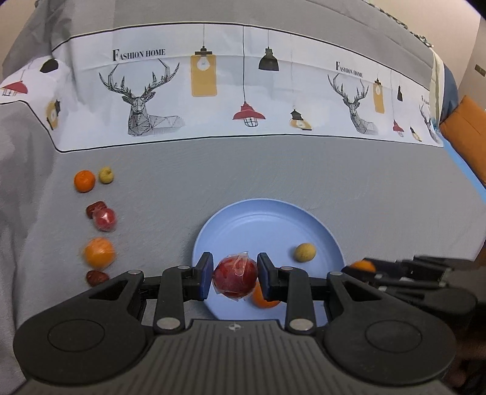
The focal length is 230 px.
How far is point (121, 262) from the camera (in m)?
0.256
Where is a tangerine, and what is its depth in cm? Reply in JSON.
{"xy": [85, 180], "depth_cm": 30.2}
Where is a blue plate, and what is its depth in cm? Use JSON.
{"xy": [270, 227], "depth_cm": 32.2}
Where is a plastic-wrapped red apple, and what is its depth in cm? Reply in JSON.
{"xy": [235, 275], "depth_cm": 12.9}
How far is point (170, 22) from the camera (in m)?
0.385
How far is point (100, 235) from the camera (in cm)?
27.2
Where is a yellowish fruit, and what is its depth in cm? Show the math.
Pixel: (304, 252)
Opposite edges: (305, 242), (305, 262)
Size in the image = 262 - 242 = 20 px
Real size ~ 2.6 cm
Depth = focal length * real size / size in the image = 230 * 2.6 / 20 = 29.9 cm
